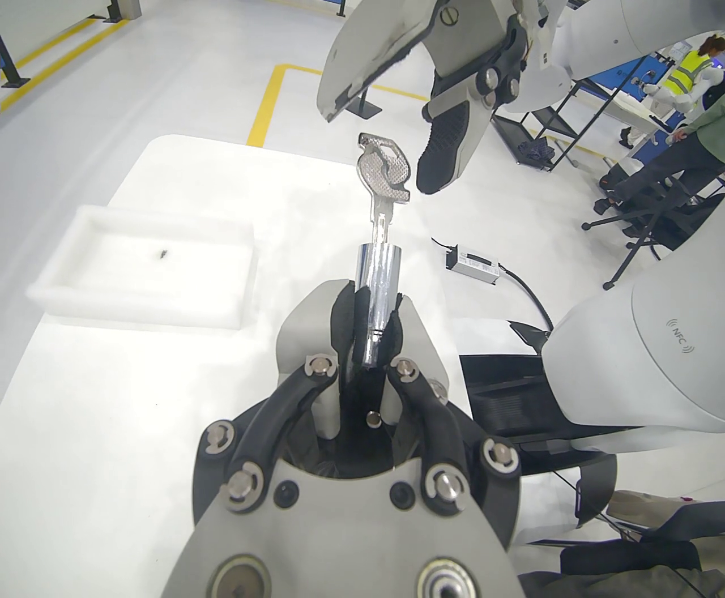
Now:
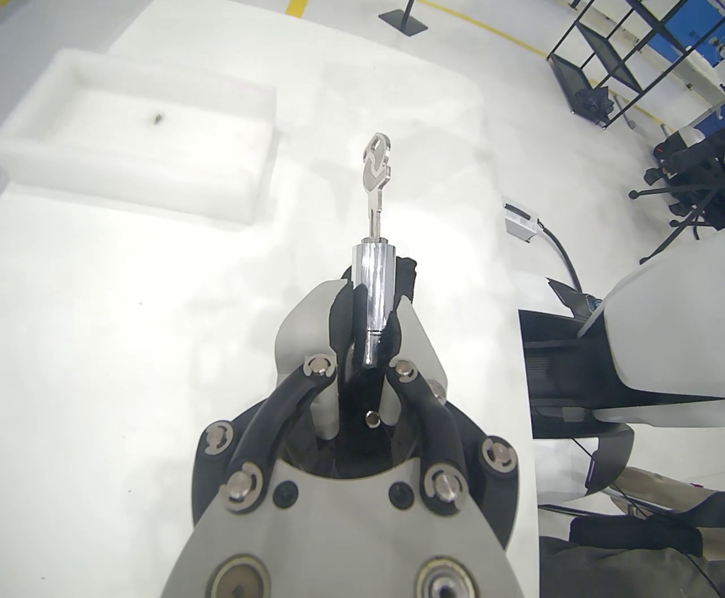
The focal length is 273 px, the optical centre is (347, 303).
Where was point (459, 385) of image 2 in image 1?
hidden
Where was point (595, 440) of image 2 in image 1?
[576, 470]
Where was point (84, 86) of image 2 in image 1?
[100, 232]
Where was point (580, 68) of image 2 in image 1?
[520, 123]
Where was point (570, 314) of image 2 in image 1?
[533, 351]
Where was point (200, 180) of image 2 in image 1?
[199, 306]
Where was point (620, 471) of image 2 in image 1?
[609, 496]
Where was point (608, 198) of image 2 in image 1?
[562, 233]
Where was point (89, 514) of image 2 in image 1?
[126, 582]
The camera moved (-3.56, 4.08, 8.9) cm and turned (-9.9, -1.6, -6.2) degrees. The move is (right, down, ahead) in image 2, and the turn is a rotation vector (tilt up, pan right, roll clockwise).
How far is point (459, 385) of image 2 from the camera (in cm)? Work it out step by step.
In image 1: hidden, so can't triangulate
Depth ~ 28.8 cm
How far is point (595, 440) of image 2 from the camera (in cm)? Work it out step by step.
In image 1: (576, 470)
Lens distortion: too large to triangulate
Depth ~ 61.0 cm
